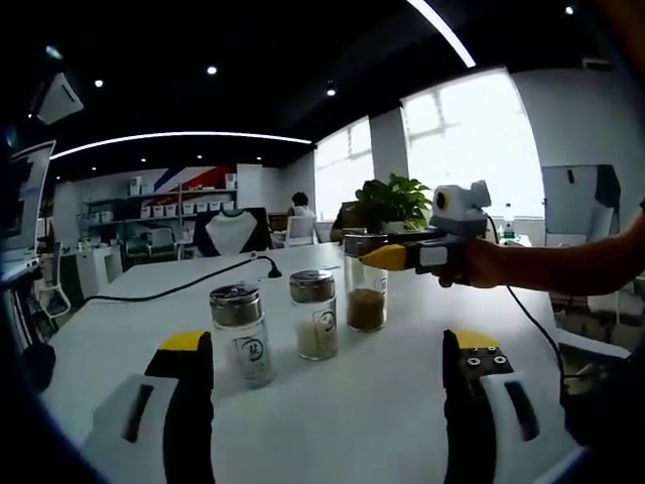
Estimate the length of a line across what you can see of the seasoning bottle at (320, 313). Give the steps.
Physical span ≈ 3.8 cm
Endpoints: (296, 317), (335, 312)
Span in the image = √((335 - 296)² + (317 - 312)²) = 39 px
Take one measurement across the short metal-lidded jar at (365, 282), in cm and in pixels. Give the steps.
Physical span ≈ 5.1 cm
Endpoints: (345, 282), (386, 282)
Span in the image = 386 - 345 = 41 px
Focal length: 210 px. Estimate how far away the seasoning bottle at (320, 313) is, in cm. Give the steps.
Depth = focal length · physical span / span in the image = 210 · 3.8 / 39 = 20.5 cm
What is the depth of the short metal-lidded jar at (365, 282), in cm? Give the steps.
Depth = focal length · physical span / span in the image = 210 · 5.1 / 41 = 26.1 cm
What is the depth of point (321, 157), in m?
4.24
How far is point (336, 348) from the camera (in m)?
0.21
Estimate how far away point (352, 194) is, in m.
3.58
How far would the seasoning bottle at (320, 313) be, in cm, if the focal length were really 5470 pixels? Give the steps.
Depth = focal length · physical span / span in the image = 5470 · 3.8 / 39 = 533.0 cm
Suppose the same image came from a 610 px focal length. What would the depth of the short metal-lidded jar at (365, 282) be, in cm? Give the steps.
Depth = focal length · physical span / span in the image = 610 · 5.1 / 41 = 75.9 cm
